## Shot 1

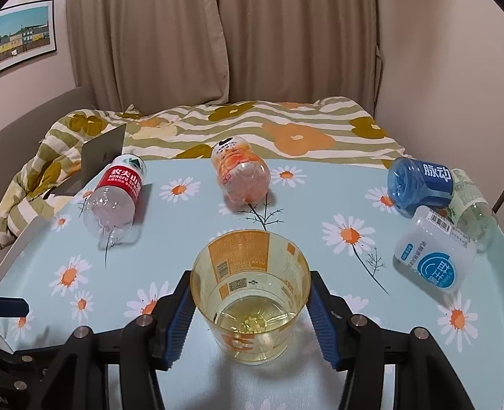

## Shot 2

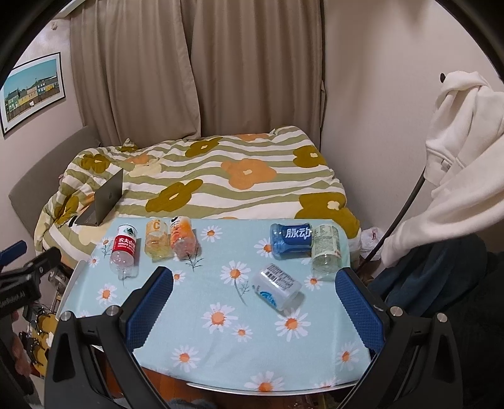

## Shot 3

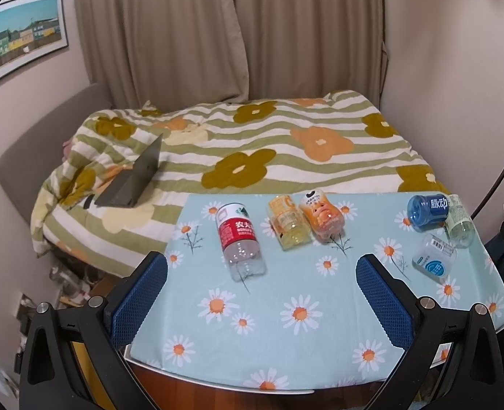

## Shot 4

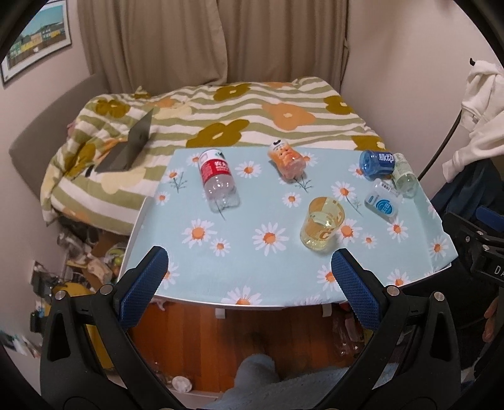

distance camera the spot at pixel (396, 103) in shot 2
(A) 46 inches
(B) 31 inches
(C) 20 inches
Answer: (C) 20 inches
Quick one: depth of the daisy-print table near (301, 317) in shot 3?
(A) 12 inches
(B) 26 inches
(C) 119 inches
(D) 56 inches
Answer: (A) 12 inches
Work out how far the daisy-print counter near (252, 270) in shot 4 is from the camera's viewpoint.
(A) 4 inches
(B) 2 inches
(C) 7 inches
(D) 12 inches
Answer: (D) 12 inches
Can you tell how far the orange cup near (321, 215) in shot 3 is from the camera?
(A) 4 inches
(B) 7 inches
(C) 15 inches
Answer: (C) 15 inches
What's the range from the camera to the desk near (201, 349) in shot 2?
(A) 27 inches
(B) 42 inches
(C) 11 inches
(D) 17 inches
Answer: (C) 11 inches
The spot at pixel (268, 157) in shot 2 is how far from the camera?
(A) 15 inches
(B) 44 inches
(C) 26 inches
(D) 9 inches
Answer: (B) 44 inches
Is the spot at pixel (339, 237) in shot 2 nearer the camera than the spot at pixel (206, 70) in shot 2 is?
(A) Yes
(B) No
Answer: (A) Yes
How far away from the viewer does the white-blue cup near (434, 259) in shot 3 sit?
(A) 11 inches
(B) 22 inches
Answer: (A) 11 inches
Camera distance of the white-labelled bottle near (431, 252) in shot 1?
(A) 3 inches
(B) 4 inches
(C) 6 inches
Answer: (C) 6 inches
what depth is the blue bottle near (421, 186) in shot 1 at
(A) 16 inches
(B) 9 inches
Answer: (B) 9 inches
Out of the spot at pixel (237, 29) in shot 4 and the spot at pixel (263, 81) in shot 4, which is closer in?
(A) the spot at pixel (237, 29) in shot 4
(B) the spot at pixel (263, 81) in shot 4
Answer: (A) the spot at pixel (237, 29) in shot 4
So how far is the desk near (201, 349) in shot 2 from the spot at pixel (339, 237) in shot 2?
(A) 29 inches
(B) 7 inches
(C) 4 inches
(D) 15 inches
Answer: (D) 15 inches
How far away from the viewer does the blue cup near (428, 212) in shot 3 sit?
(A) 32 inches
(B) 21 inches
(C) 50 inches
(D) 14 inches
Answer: (D) 14 inches
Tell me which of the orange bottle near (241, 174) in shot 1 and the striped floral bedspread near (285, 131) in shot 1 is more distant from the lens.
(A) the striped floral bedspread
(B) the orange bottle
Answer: (A) the striped floral bedspread
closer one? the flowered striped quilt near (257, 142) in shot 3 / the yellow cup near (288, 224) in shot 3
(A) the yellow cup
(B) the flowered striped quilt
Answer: (A) the yellow cup
